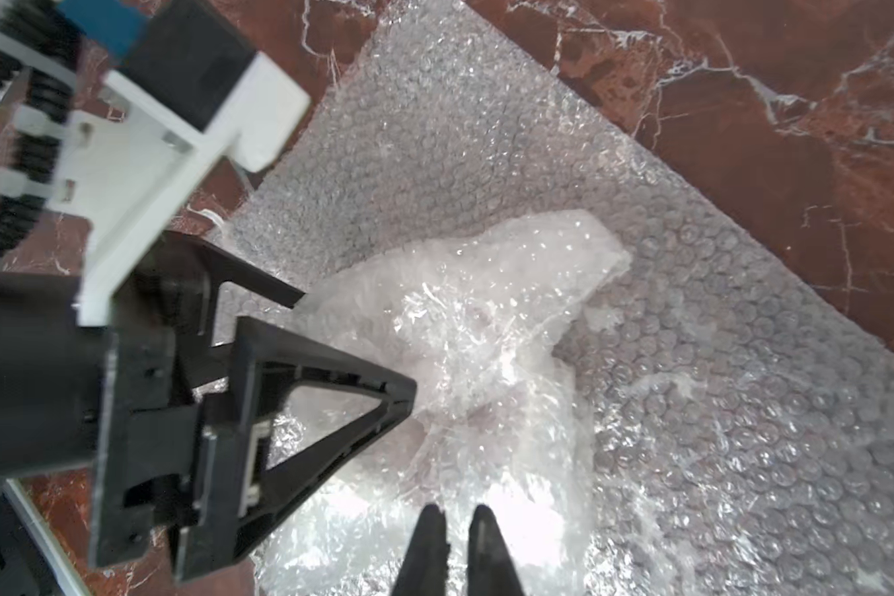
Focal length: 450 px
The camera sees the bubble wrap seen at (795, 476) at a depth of 214 mm.
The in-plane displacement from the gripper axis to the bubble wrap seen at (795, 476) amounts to 163 mm right and 91 mm down.
